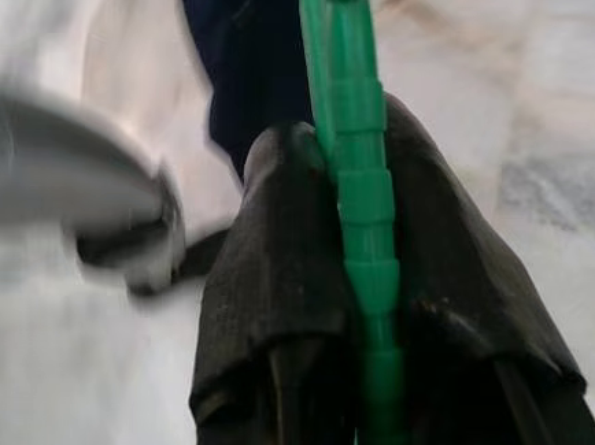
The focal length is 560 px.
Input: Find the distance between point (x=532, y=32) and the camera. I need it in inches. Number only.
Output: 34.5
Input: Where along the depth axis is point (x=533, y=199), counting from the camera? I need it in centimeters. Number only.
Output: 80.2
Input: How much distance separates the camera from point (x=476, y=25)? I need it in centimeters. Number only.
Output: 88.8
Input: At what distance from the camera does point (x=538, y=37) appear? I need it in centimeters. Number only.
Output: 87.3
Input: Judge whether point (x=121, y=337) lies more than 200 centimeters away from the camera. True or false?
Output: False
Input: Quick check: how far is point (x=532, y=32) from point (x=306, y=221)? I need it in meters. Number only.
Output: 0.948
